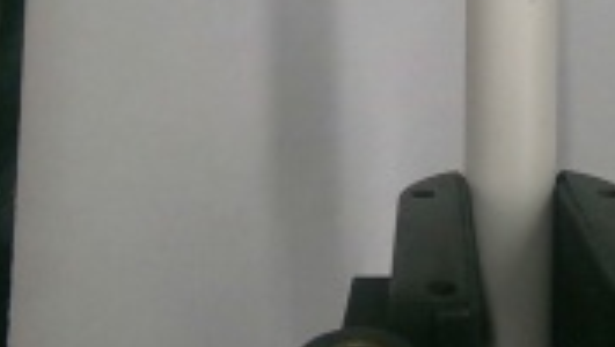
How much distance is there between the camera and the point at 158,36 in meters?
0.161

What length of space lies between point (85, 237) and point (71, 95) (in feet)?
0.095

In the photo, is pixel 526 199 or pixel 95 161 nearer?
pixel 526 199

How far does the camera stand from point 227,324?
6.12 inches

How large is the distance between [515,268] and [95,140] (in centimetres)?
9.7

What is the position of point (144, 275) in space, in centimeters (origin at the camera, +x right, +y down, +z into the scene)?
(-3.2, 2.0, 15.7)

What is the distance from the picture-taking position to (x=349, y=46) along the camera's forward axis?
0.526 feet

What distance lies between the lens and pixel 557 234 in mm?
91

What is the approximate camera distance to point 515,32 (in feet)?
0.294

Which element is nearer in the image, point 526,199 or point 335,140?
point 526,199

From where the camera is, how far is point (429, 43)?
0.160 metres

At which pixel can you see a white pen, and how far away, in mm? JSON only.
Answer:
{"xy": [515, 32], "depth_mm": 89}

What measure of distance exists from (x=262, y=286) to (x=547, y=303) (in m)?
0.075

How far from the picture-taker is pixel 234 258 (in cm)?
15.7

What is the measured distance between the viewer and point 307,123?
0.159m

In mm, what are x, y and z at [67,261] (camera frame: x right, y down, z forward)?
(-46, 18, 158)
